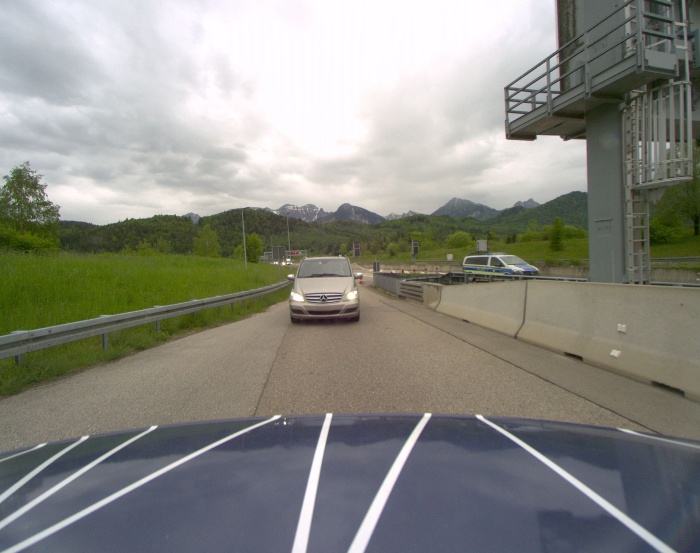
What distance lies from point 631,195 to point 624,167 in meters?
0.63

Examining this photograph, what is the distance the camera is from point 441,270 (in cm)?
3607

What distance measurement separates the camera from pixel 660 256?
3369 centimetres

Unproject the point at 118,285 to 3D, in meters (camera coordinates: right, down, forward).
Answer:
(-8.09, 0.32, 9.63)

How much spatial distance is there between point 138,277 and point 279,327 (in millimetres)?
7455

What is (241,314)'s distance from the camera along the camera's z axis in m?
10.0

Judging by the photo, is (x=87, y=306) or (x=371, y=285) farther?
(x=371, y=285)

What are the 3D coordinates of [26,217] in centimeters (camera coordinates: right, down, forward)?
(-3329, -600, 2739)

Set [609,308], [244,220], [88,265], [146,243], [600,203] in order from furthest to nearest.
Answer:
1. [146,243]
2. [244,220]
3. [88,265]
4. [600,203]
5. [609,308]

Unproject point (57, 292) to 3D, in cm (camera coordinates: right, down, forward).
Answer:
(-796, 44, 737)

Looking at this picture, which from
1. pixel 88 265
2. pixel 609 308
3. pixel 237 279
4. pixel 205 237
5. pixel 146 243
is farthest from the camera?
pixel 205 237

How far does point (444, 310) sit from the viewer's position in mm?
8979

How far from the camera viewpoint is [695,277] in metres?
16.3

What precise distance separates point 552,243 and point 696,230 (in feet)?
47.8

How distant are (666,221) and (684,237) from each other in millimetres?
2732

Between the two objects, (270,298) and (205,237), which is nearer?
(270,298)

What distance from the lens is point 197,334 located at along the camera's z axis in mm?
7395

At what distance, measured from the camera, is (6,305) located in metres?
6.06

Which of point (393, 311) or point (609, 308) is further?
point (393, 311)

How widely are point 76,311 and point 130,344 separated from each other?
8.14ft

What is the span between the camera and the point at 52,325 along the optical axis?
5788 mm

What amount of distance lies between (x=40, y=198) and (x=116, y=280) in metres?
32.4

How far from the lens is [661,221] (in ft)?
136
